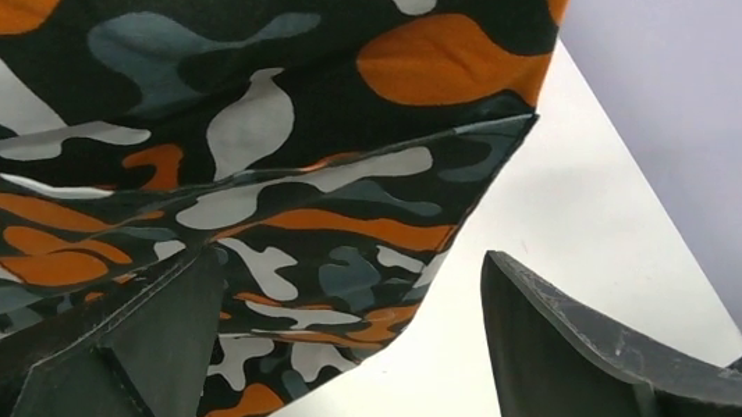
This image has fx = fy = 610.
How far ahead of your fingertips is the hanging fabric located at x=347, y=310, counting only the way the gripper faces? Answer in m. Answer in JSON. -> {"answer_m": 0.032}
